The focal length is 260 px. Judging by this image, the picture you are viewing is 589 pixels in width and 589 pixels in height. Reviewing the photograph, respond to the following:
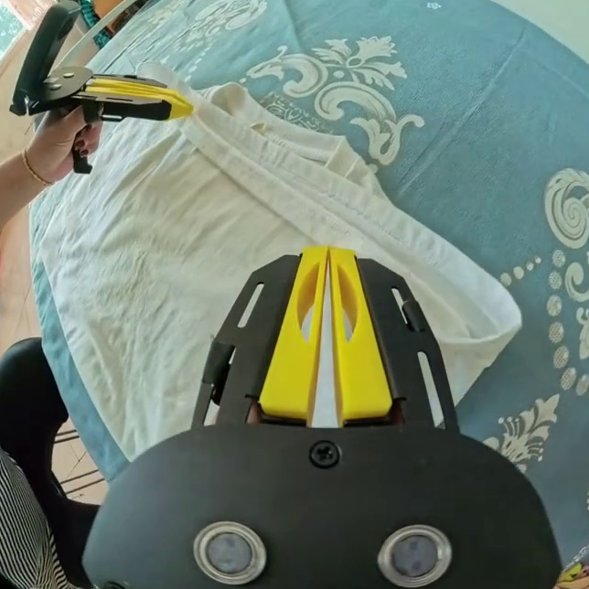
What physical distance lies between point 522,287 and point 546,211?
9.1 centimetres

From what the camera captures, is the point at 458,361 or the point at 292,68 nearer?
the point at 458,361

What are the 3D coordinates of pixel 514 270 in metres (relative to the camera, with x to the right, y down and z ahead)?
(0.205, -0.016, 0.184)

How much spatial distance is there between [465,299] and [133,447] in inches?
16.71

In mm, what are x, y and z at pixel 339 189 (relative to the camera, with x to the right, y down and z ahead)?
(43, -101, 232)

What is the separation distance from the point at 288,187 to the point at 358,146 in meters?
0.09

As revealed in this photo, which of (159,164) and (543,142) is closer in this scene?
(543,142)

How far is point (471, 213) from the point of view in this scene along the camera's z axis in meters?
0.20

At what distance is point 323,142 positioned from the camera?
24.6 centimetres

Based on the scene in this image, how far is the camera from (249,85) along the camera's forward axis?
29.2 cm

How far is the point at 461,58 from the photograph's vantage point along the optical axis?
0.20 m

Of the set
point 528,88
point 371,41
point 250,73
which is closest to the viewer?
point 528,88

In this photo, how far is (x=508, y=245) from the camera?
18.7 centimetres

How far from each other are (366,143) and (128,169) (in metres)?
0.36

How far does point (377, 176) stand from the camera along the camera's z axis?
0.23 m

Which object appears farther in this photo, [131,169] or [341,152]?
[131,169]

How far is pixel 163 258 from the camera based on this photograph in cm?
29.1

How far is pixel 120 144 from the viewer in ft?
1.17

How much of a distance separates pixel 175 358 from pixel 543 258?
40.1 centimetres

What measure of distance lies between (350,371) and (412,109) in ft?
0.98

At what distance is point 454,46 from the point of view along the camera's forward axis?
202 millimetres

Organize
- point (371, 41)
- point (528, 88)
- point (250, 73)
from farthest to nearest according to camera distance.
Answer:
1. point (250, 73)
2. point (371, 41)
3. point (528, 88)

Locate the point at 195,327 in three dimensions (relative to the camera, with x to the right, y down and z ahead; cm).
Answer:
(-10.7, 3.7, 26.9)
